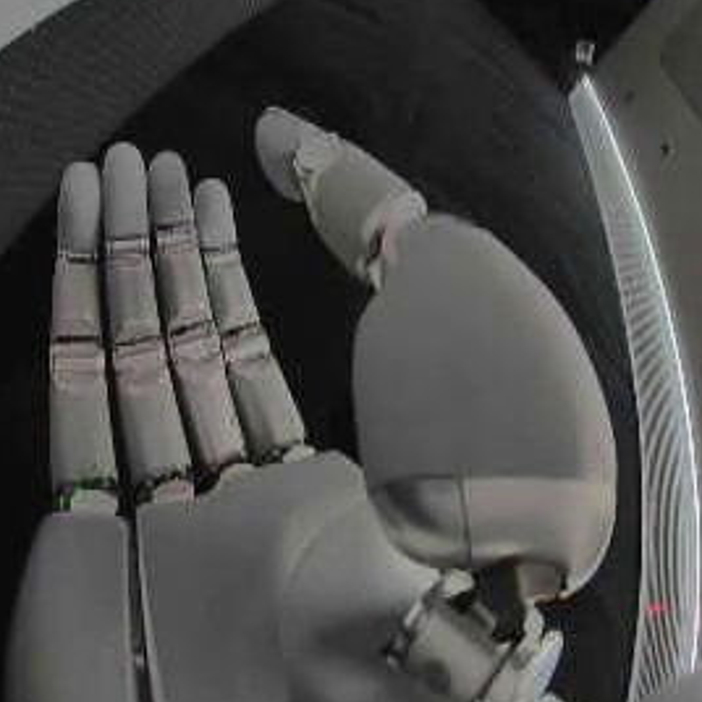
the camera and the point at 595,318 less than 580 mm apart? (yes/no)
No.

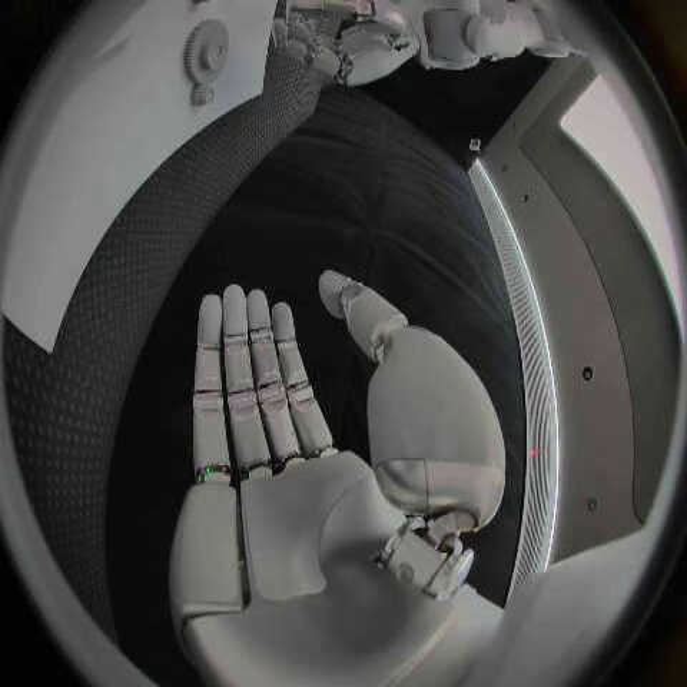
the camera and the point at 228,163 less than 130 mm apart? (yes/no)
No.

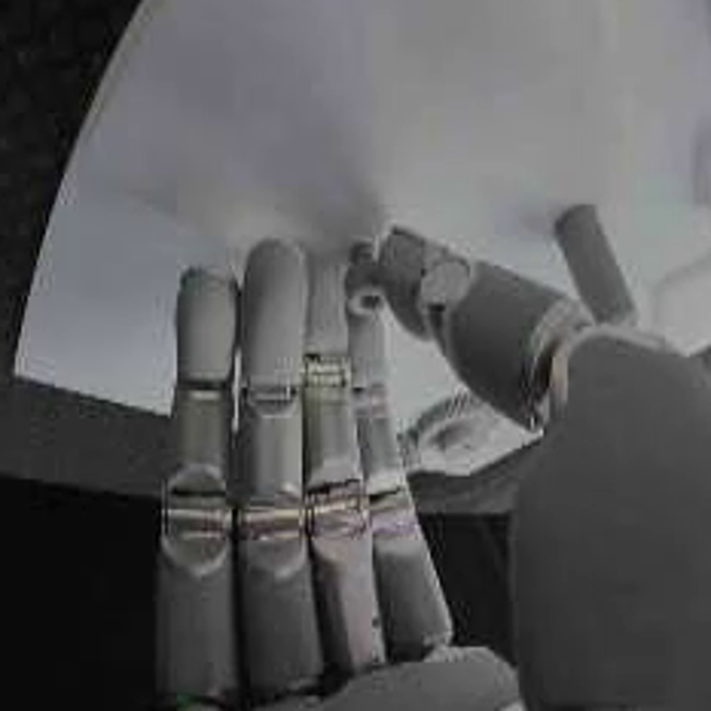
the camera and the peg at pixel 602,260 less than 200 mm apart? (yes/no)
Yes.

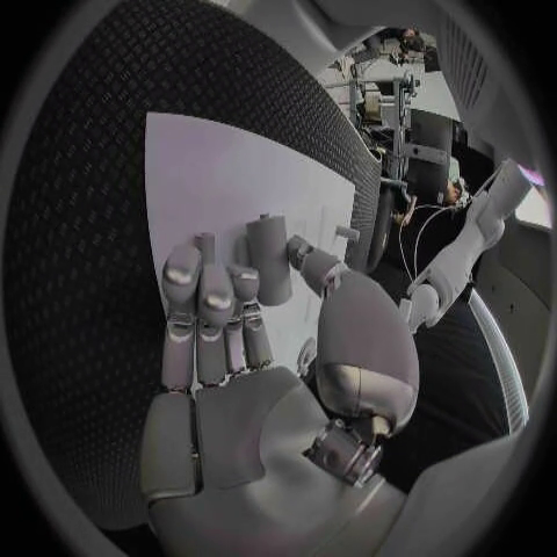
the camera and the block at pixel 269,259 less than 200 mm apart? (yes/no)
Yes.

